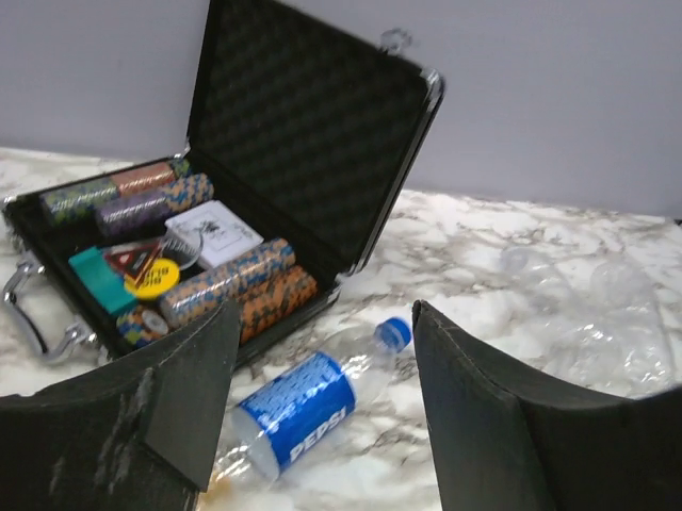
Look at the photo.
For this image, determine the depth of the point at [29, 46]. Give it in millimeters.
479 mm
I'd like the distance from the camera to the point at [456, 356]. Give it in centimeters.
9.8 cm
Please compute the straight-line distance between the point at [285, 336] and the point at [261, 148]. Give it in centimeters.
22.3 cm
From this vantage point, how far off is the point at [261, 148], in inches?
18.9 in
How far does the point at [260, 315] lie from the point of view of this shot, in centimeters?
36.8 cm
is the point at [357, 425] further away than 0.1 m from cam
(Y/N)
Y
